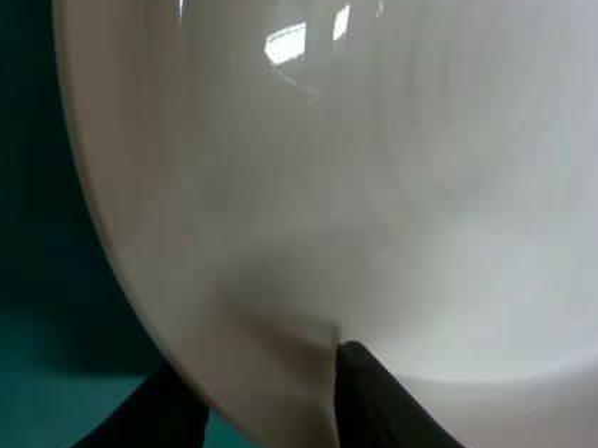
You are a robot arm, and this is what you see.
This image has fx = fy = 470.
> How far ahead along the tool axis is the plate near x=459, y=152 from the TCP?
1.0 centimeters from the fingertips.
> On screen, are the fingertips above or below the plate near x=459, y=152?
In the frame, the fingertips are below the plate near x=459, y=152.
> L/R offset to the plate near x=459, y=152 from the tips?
Best guess: 3.5 centimeters right.
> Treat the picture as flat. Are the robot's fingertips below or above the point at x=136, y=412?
The robot's fingertips appear above the point at x=136, y=412 in the picture.
